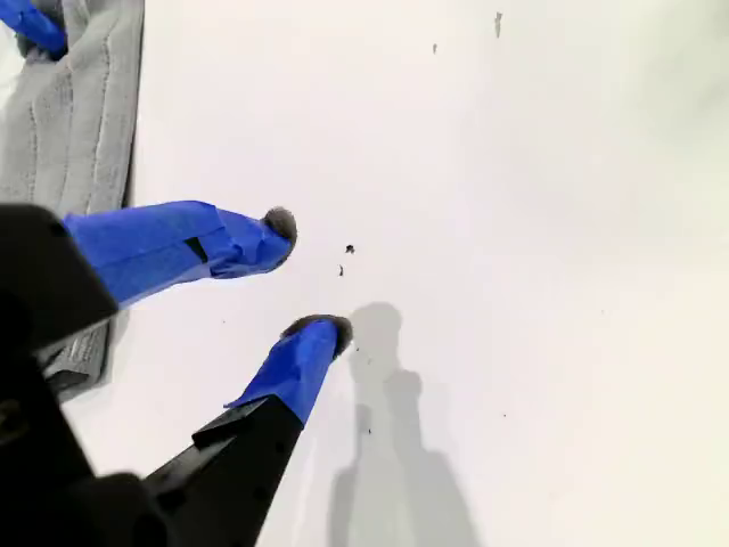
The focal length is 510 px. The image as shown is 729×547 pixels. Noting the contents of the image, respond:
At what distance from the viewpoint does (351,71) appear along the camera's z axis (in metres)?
0.201

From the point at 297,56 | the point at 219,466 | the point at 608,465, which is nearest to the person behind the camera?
the point at 219,466

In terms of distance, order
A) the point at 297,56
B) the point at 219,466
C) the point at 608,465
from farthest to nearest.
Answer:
the point at 297,56 > the point at 608,465 > the point at 219,466

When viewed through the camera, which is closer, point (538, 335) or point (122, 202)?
point (538, 335)

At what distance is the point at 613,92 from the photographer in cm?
14.9

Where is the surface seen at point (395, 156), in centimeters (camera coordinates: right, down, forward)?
(1.0, -4.1, 18.3)

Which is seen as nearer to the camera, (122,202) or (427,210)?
(427,210)

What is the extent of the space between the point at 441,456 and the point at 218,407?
0.095 metres

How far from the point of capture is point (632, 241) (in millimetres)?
140

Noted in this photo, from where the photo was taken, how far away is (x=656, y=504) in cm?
12.9

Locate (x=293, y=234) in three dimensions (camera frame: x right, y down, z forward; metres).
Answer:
(-0.030, -0.015, 0.202)

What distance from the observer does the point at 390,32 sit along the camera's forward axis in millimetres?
194

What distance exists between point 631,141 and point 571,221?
0.027 metres

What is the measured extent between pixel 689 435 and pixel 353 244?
115 mm

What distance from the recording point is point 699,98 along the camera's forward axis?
0.453ft

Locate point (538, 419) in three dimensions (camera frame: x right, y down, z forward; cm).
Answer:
(4.7, 4.1, 14.4)

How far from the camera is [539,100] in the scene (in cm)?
15.9

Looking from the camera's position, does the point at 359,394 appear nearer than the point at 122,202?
Yes

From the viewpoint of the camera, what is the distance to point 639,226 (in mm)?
140

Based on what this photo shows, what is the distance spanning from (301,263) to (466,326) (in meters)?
0.071

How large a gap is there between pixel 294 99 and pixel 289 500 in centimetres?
15.6

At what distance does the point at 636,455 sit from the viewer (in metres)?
0.132

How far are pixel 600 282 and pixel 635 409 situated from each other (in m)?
0.034
